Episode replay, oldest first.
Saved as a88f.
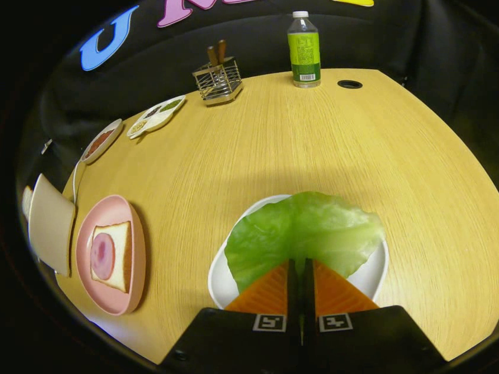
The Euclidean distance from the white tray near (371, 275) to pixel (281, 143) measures two hundred thirteen millimetres.
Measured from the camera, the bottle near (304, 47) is two hundred sixty-seven millimetres away.
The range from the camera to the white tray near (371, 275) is one hundred twenty-two millimetres.
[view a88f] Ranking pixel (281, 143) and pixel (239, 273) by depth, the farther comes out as pixel (281, 143).
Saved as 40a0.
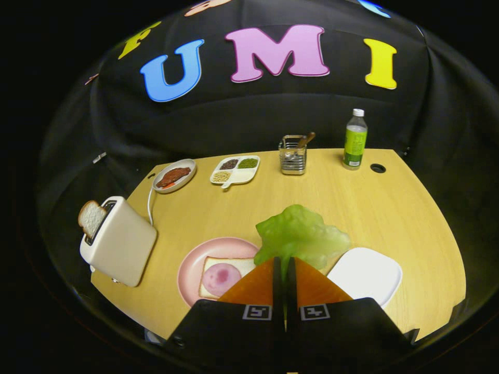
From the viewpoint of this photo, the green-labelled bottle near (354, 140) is three hundred ninety-two millimetres away.
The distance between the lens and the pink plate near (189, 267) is two hundred ninety-five millimetres.
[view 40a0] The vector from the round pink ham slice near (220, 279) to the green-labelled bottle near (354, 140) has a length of four hundred ninety-seven millimetres.
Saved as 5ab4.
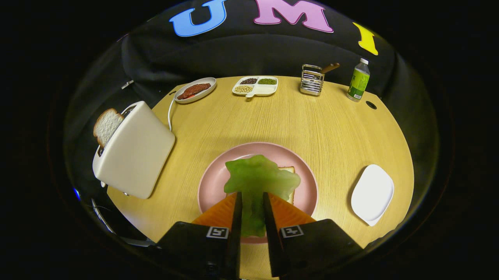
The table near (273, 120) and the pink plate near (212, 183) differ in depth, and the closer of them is the pink plate.
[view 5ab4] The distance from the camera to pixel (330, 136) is two hundred seventy-two millimetres.
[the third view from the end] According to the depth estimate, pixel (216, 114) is three hundred seventy millimetres from the camera.
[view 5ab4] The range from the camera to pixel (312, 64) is four hundred thirty millimetres.
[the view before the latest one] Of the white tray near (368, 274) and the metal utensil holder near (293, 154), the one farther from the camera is the metal utensil holder.
